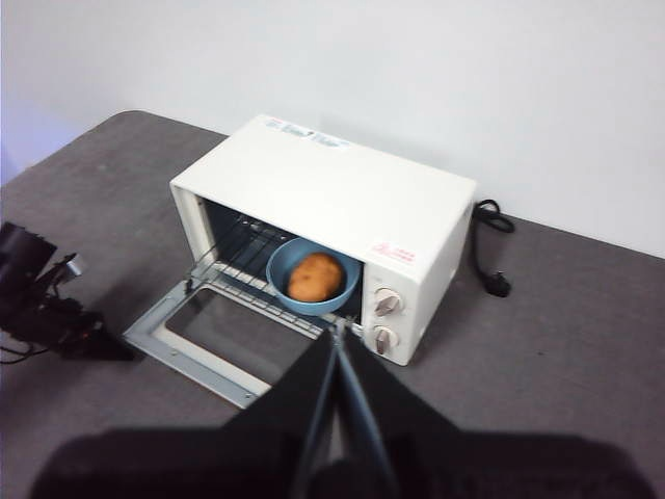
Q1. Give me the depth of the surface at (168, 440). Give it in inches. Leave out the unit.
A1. 2.2

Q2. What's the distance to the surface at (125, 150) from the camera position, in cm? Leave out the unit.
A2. 103.5

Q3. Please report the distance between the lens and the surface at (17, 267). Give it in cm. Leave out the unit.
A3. 52.0

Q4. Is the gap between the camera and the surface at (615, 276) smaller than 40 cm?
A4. No.

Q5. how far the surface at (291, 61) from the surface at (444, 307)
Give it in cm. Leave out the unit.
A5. 53.1

